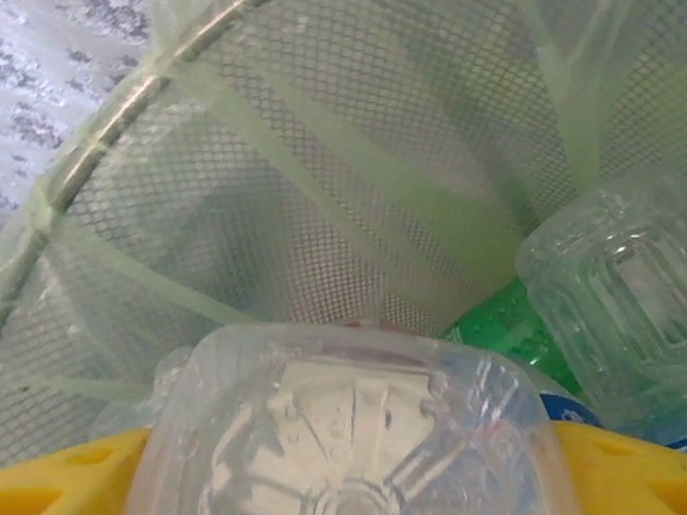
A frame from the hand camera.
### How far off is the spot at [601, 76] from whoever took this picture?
15 cm

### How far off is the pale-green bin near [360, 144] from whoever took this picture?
18 cm

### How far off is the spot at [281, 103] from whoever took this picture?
16 cm

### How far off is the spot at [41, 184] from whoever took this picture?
15 cm

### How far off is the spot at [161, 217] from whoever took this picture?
17 cm

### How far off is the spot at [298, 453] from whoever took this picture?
8 cm

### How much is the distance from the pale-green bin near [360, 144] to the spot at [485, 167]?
5 cm

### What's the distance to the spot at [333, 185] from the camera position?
19 cm

